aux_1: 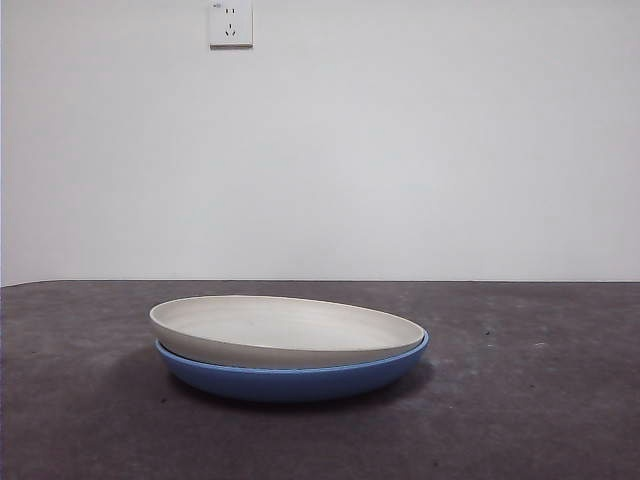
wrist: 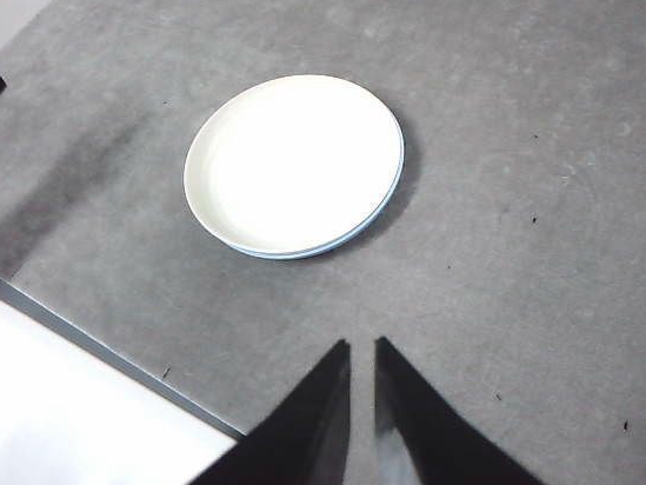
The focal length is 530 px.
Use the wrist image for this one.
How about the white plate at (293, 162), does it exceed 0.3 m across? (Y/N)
N
